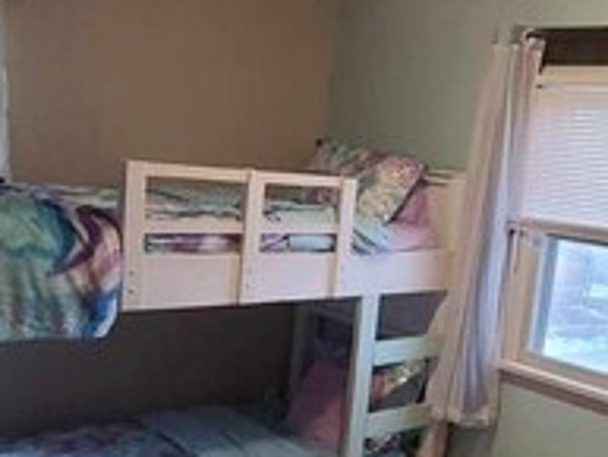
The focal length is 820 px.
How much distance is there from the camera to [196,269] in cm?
229

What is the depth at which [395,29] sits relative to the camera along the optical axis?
3.31m

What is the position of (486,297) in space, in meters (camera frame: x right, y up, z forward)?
(0.67, -0.25, 2.84)

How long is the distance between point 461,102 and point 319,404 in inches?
50.0

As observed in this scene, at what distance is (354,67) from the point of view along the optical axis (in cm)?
350

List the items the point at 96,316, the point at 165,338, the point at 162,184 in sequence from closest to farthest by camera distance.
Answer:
the point at 96,316 → the point at 162,184 → the point at 165,338

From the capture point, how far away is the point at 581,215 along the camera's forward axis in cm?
265

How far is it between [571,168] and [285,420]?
4.88 feet

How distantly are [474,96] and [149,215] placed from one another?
4.43 feet

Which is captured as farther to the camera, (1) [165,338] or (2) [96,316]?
(1) [165,338]

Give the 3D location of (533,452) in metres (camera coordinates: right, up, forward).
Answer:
(0.83, -0.80, 2.79)

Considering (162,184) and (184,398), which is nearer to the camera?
(162,184)

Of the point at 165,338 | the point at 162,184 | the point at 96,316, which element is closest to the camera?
the point at 96,316

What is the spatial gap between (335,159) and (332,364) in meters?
0.81

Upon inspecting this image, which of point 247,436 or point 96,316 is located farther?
point 247,436

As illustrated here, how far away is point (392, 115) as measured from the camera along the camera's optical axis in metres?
3.31

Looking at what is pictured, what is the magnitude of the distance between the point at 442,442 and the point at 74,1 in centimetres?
203

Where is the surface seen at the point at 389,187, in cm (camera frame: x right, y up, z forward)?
(32, 14, 292)

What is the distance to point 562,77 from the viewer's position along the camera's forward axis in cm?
267

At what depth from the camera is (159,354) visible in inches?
129

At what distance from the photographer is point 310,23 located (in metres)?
3.54

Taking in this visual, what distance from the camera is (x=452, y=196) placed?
2928mm

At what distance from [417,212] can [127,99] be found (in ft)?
3.63
